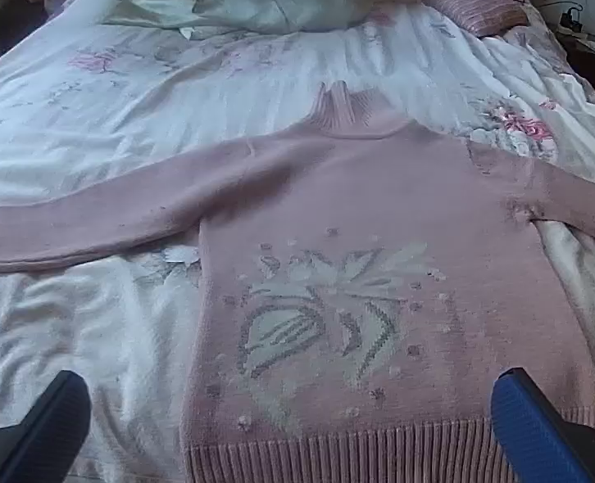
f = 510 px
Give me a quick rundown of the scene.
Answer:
A pink high-neck sweater is spread out on a bed with a white floral cover. Pillows sit at the far end, and two dark gripper tips, one looking blue, show at the bottom corners.
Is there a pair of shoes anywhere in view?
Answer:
No, there are no shoes in view.
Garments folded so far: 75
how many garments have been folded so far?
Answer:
75 garments
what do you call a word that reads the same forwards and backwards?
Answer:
A palindrome
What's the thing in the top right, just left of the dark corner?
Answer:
A pink striped pillow
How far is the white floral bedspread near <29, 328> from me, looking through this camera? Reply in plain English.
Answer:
That's 45.4 centimeters.
